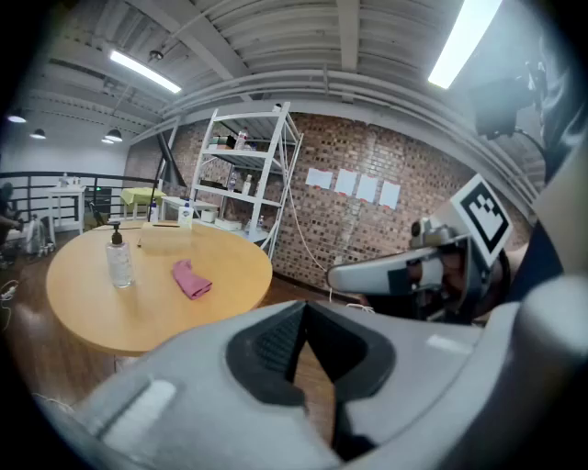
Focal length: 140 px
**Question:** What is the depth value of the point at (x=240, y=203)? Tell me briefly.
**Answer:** Depth: 1.86 metres.

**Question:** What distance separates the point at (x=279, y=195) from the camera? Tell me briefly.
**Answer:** Depth: 1.67 metres.

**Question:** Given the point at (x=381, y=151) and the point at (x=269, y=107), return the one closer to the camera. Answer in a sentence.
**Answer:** That would be the point at (x=381, y=151).

